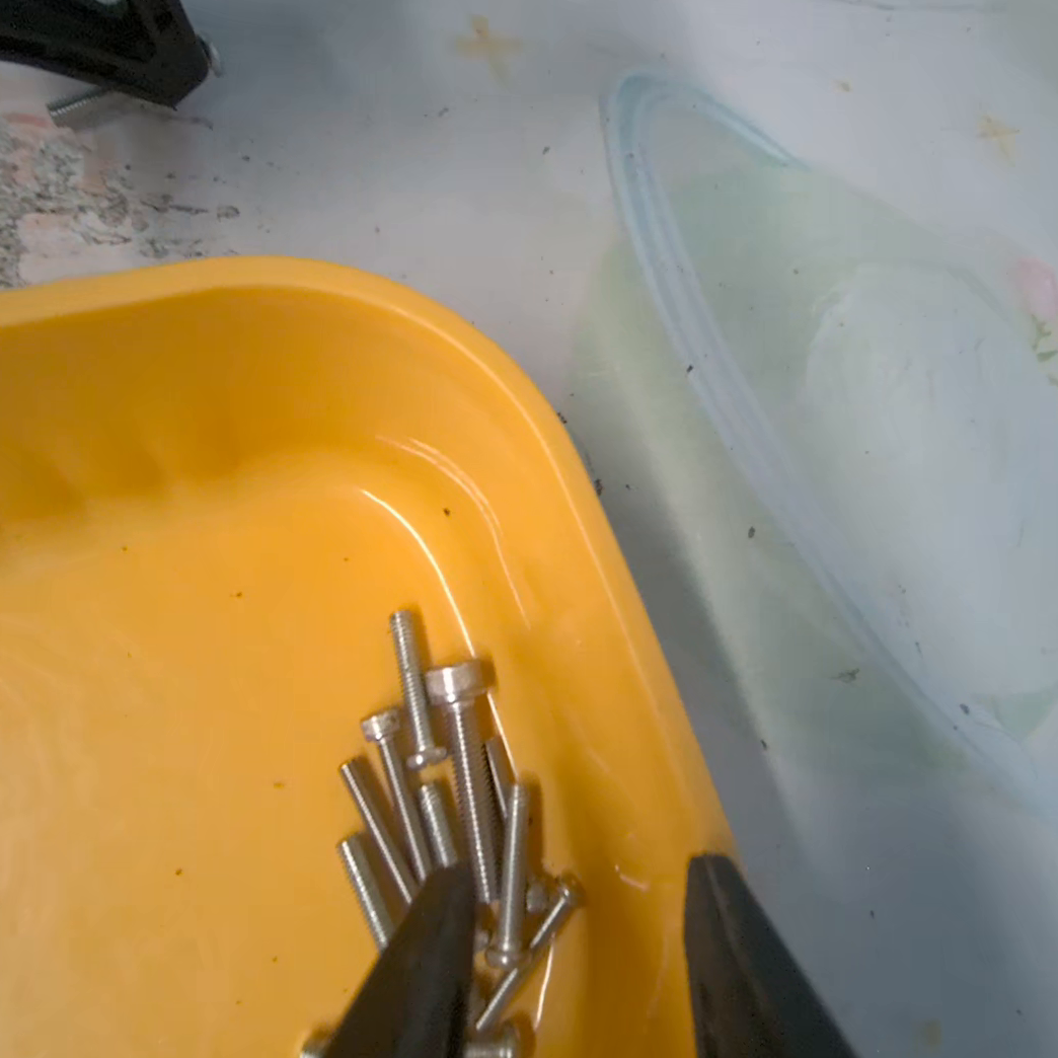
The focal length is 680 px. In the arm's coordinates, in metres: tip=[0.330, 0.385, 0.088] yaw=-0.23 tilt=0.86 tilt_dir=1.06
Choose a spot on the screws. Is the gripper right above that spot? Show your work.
Screws: at (467, 780)
Going straight down, the gripper lands at: (474, 836)
Offset right in the picture ≈ -0.003 m
Offset up in the picture ≈ 0.011 m
Picture right, in the arm's axes = (cos(yaw), sin(yaw)) = (cos(-0.23), sin(-0.23)) = (0.974, -0.228)
Picture up, in the arm's axes = (-sin(yaw), cos(yaw)) = (0.228, 0.974)
Move = offset right × picture right + offset up × picture up = -0.003 × (0.974, -0.228) + 0.011 × (0.228, 0.974) = (0.000, 0.011) m
Target = tip + move = (0.330, 0.385) + (0.000, 0.011) = (0.330, 0.396) m
Length of the move = √(0.000² + 0.011²) = 0.011 m
Lined up (within 0.02 m)? 0.011 < 0.02, so yes
